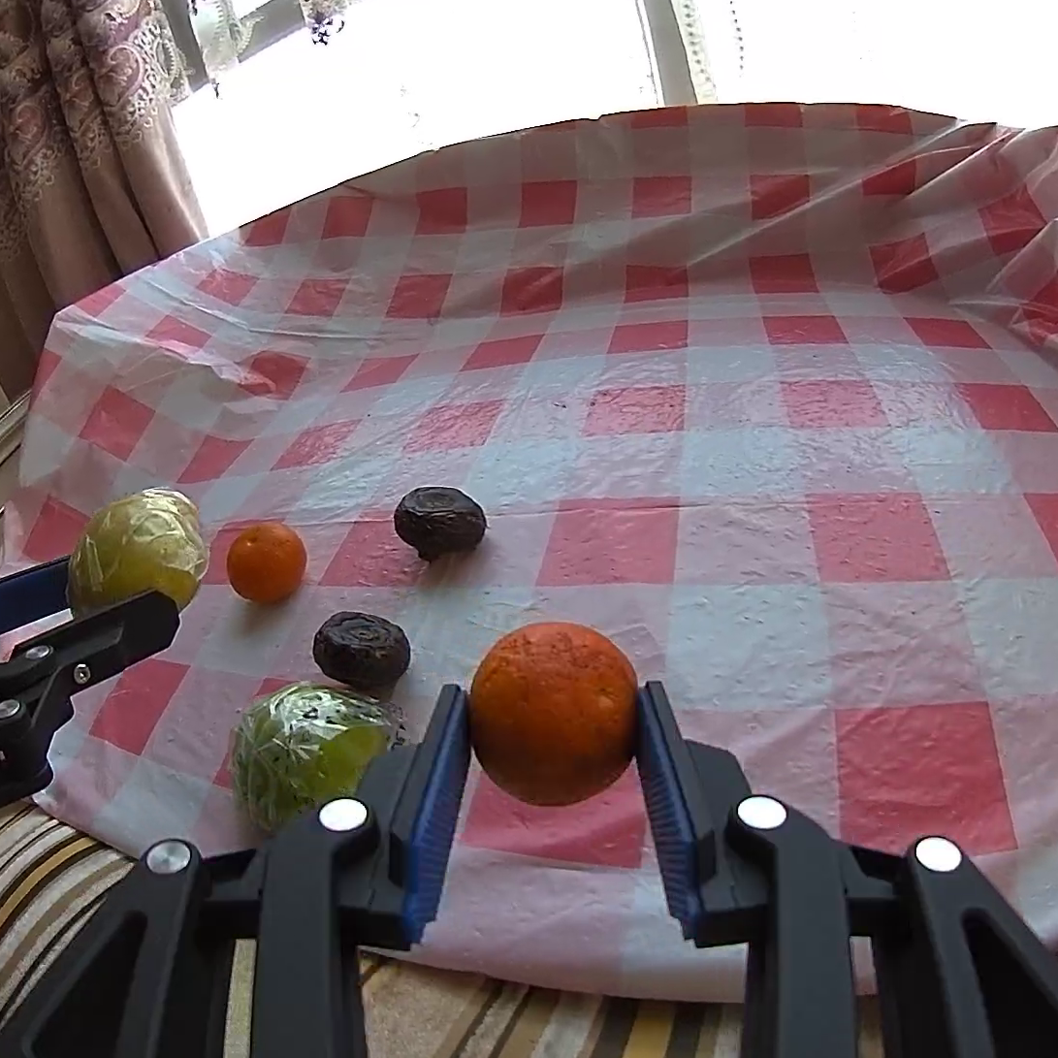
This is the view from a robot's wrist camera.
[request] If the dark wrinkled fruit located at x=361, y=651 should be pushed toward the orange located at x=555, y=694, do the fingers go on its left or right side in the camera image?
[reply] left
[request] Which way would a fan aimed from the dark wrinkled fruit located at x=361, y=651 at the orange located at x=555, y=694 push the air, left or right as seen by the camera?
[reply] right
